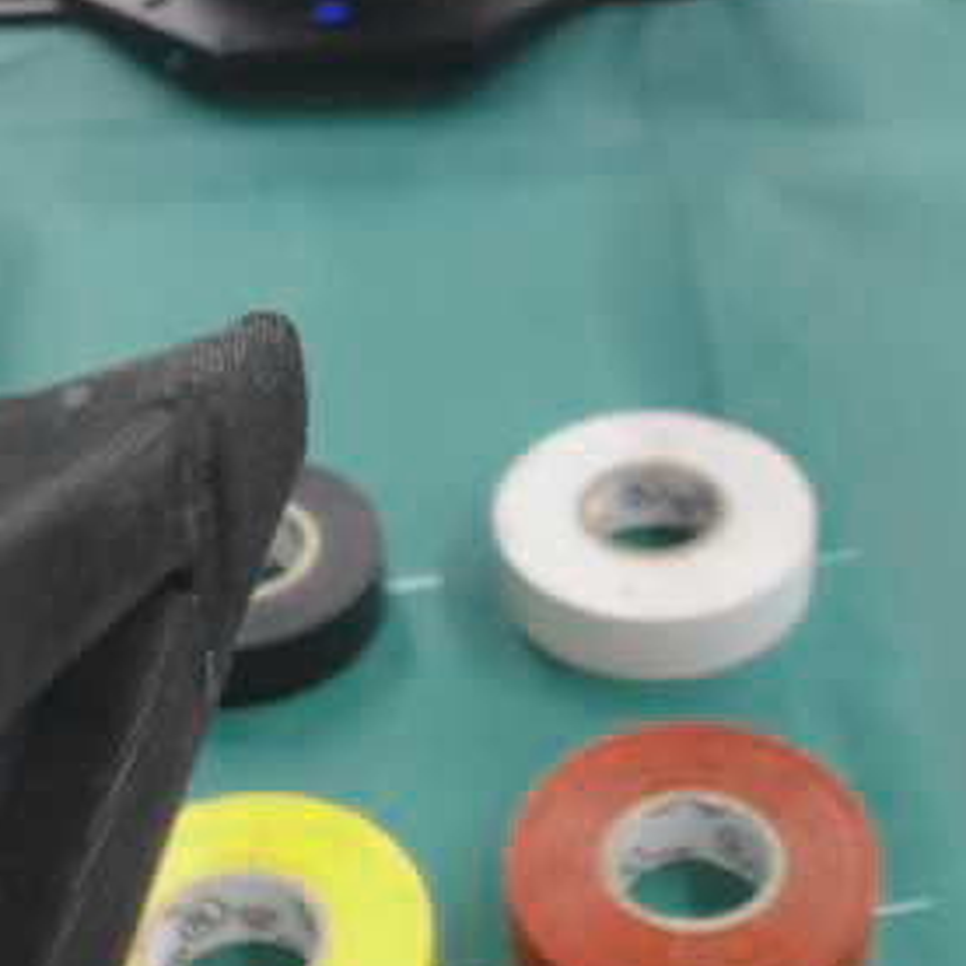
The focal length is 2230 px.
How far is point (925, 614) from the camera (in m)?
0.537
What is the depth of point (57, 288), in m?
0.647
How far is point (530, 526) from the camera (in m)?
0.525
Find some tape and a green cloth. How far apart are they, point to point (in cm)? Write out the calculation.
Tape: pixel (715, 796), depth ≈ 45.8 cm
Green cloth: pixel (803, 208), depth ≈ 69.0 cm
Gap across the image ≈ 13.2 cm
Depth gap = 69.0 - 45.8 = 23.2 cm
Straight-line distance = √(gap across the image² + depth gap²) = √(13.2² + 23.2²) = 26.7 cm
